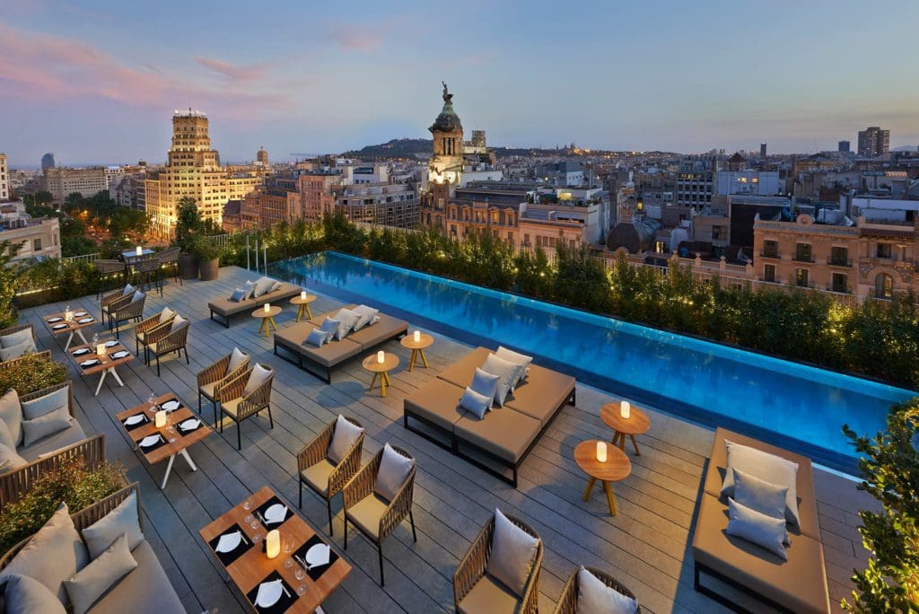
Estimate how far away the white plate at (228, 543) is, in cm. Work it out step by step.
Endpoints: (216, 546), (242, 540)
Actual size ≈ 23.8 cm
Size in pixels = √((242 − 216)² + (546 − 540)²) = 27 px
Focal length ≈ 440 px
Distance = focal length × actual size / size in pixels = 440 × 23.8 / 27 = 387.9 cm
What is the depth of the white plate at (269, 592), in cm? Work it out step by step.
Endpoints: (268, 581), (268, 608)
Actual size ≈ 21.1 cm
Size in pixels = 608 − 581 = 27 px
Distance = focal length × actual size / size in pixels = 440 × 21.1 / 27 = 343.9 cm
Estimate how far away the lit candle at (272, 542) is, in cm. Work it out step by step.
Endpoints: (273, 529), (273, 558)
Actual size ≈ 25.1 cm
Size in pixels = 558 − 529 = 29 px
Distance = focal length × actual size / size in pixels = 440 × 25.1 / 29 = 380.8 cm
